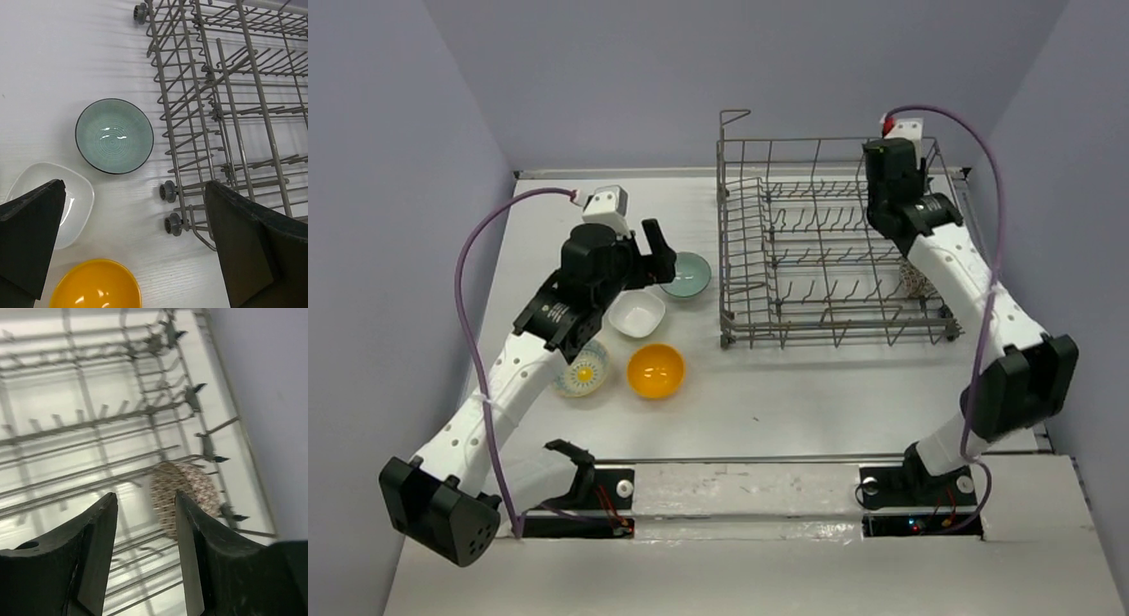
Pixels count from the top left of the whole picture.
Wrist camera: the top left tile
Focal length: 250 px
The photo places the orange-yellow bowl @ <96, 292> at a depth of 32.6 cm.
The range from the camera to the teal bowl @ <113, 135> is 38.4 cm.
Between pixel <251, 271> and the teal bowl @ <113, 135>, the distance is 31.9 cm.
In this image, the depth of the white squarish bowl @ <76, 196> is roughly 35.5 cm.
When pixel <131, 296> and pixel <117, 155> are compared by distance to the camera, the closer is pixel <131, 296>.
